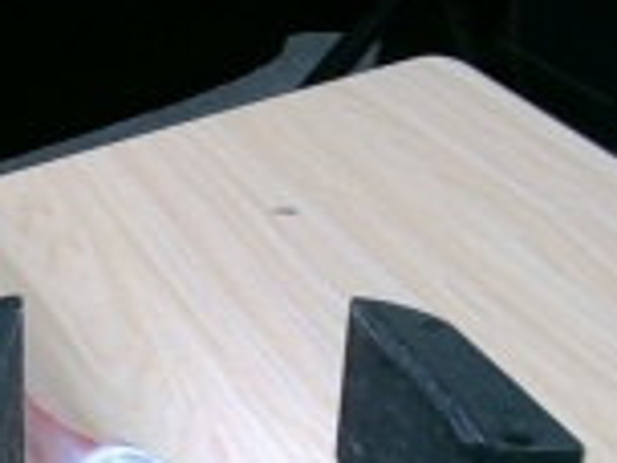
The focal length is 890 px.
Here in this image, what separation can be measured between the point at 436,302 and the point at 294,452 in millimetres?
130

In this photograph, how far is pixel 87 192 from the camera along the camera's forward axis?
51.9 centimetres

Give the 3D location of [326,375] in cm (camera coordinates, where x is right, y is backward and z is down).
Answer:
(0.8, -43.3, 7.0)

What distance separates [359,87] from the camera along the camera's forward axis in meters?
0.65

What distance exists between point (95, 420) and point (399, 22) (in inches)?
51.85

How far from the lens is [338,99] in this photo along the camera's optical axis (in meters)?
0.63

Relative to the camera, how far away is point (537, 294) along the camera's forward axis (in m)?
0.50

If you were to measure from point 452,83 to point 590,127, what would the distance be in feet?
3.46

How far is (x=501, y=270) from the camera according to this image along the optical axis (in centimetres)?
51.1

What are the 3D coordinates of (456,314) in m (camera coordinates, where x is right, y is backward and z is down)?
(0.073, -0.479, 0.044)

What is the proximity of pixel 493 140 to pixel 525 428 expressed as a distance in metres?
0.55

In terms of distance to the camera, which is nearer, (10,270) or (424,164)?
(10,270)

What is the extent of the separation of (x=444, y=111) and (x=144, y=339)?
0.29 meters

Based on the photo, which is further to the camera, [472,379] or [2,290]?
[2,290]

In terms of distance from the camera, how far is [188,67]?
4.892ft

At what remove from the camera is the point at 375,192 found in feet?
1.81

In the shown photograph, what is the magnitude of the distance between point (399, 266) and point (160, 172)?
155 mm

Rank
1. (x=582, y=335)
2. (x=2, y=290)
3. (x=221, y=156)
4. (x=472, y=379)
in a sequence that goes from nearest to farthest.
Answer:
(x=472, y=379) → (x=2, y=290) → (x=582, y=335) → (x=221, y=156)

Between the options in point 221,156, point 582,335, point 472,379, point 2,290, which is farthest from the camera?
point 221,156

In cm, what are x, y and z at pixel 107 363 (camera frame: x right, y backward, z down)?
(-9.7, -41.8, 6.4)

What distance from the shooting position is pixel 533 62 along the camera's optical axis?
161.1 centimetres

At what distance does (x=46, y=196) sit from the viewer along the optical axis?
51.2 cm

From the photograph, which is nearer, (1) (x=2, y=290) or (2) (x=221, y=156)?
(1) (x=2, y=290)
